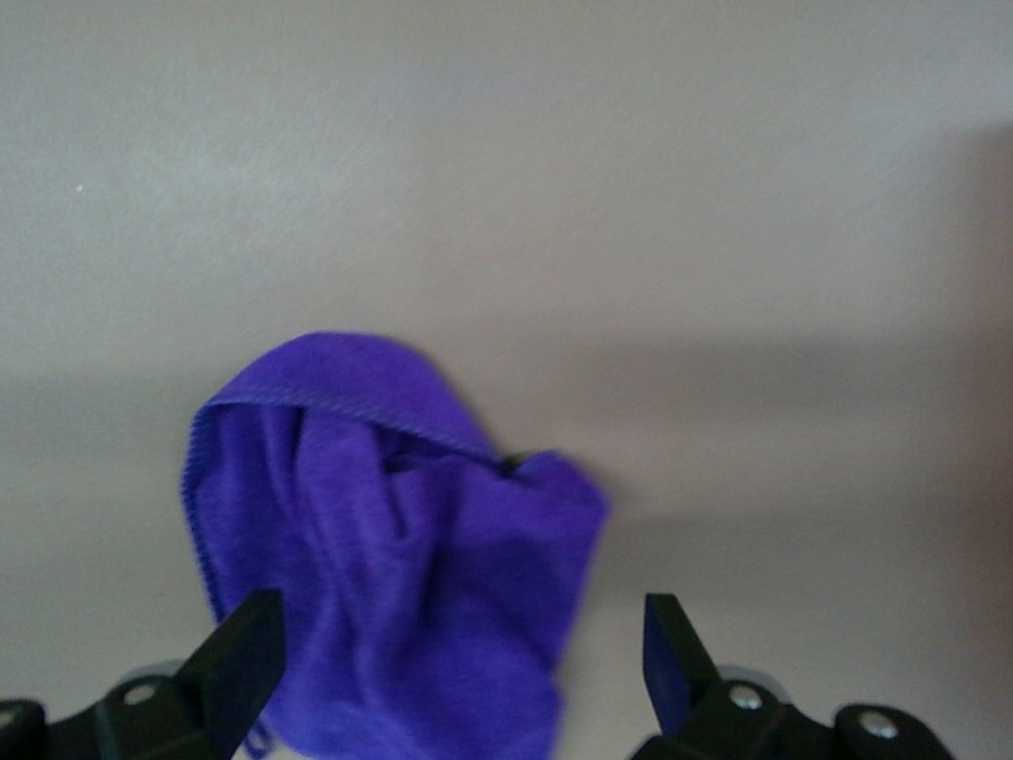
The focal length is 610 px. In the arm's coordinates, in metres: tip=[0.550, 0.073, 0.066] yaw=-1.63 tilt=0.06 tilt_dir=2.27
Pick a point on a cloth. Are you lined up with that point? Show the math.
Cloth: pixel (428, 558)
Spot straight below the gripper: (484, 532)
Offset right in the image ≈ -0.019 m
Offset up in the image ≈ -0.006 m
Image right, in the arm's axes = (cos(yaw), sin(yaw)) = (cos(-1.63), sin(-1.63)) = (-0.059, -0.998)
Image up, in the arm's axes = (-sin(yaw), cos(yaw)) = (0.998, -0.059)
Move = offset right × image right + offset up × image up = -0.019 × (-0.059, -0.998) + (-0.006) × (0.998, -0.059) = (-0.005, 0.019) m
Target = tip + move = (0.550, 0.073) + (-0.005, 0.019) = (0.545, 0.092) m
Length of the move = √((-0.005)² + 0.019²) = 0.01965 m
Lined up (within 0.02 m)? 0.01965 < 0.02, so yes
